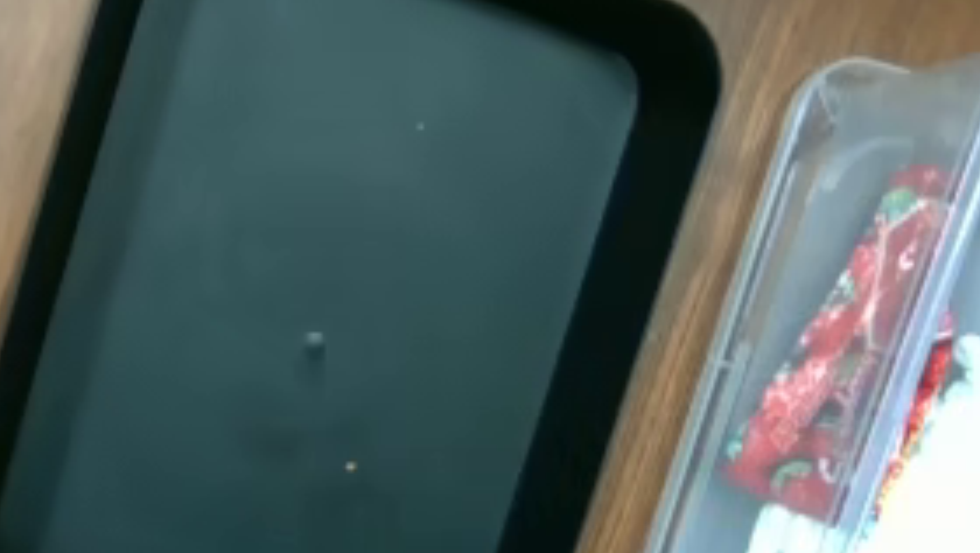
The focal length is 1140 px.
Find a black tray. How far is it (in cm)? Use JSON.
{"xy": [386, 124], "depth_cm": 37.0}
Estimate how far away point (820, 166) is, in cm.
40.8
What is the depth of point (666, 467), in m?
0.411
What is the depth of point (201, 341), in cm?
36.6
